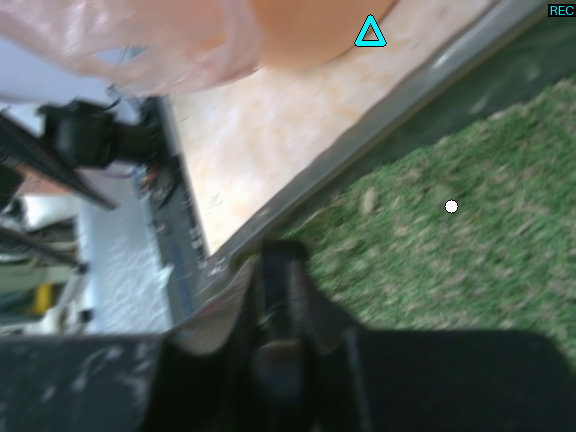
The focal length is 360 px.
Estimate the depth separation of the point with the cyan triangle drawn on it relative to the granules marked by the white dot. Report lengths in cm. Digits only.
8.1
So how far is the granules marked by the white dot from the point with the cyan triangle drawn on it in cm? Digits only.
15.8
